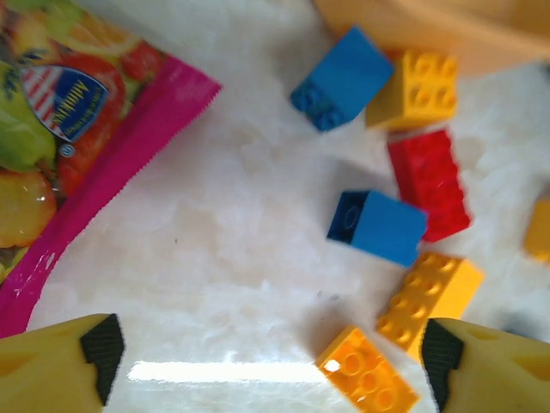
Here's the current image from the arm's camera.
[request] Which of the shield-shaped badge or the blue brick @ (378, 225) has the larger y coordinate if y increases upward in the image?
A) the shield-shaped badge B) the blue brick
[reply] A
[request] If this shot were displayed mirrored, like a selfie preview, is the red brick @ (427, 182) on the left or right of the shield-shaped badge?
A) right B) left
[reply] B
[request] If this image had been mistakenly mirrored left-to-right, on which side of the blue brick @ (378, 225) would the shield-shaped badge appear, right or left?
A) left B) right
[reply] B
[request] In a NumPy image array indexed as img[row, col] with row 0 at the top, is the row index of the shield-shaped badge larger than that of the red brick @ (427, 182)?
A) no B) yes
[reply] A
